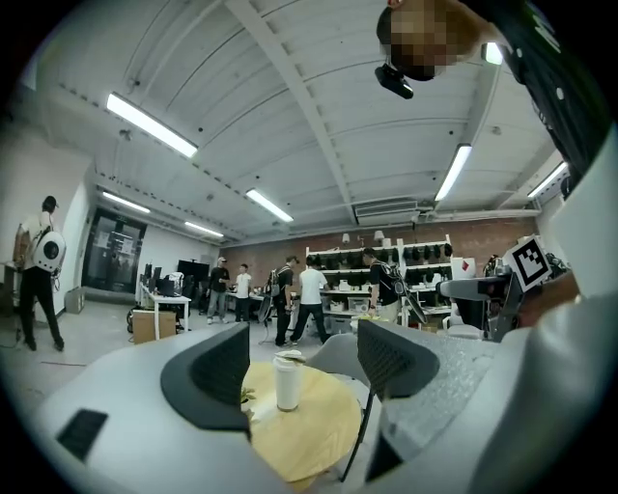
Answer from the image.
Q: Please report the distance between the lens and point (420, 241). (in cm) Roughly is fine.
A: Point (420, 241) sits about 292 centimetres away.
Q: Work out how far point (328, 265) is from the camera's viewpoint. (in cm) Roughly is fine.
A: The depth is 317 centimetres.
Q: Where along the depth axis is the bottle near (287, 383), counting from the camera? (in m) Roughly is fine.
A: 0.34 metres from the camera.
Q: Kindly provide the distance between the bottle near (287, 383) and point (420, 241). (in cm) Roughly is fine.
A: 376 centimetres
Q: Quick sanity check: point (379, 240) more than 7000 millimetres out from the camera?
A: no
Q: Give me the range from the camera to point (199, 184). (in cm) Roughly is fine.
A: About 236 centimetres.
